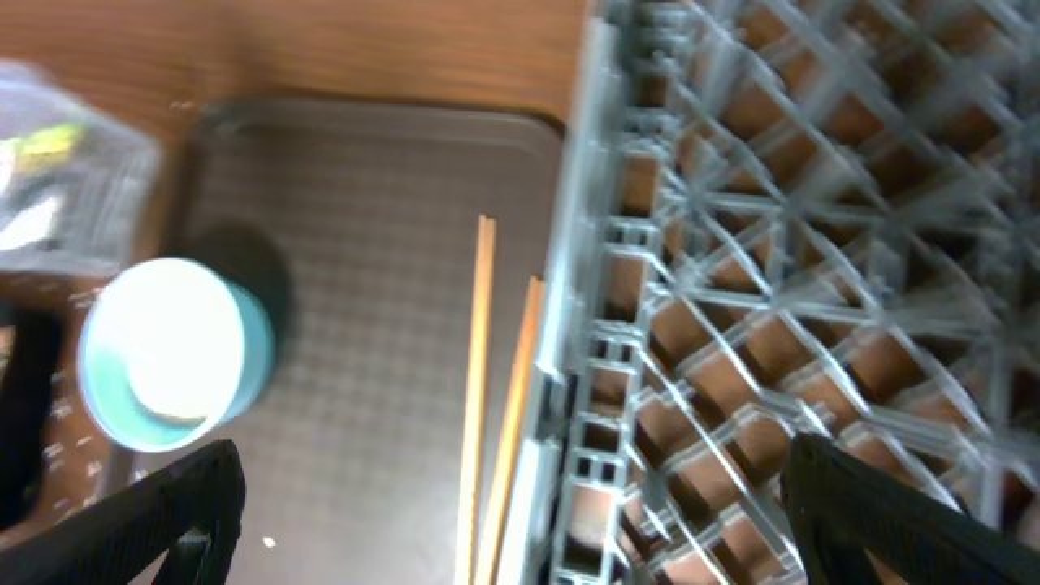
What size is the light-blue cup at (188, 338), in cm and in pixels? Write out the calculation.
True span: about 12.2 cm
Endpoints: (85, 400), (256, 299)
Span in pixels = sqrt((256 - 85)^2 + (400 - 299)^2) = 199 px
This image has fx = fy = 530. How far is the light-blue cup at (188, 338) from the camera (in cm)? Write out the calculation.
Distance = focal length * true span / span in pixels = 530 * 12.2 / 199 = 32.5 cm
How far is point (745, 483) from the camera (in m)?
0.283
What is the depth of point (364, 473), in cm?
33.5
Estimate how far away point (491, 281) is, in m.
0.331
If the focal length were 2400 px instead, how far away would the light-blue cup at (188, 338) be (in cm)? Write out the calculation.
Distance = focal length * true span / span in pixels = 2400 * 12.2 / 199 = 147.1 cm
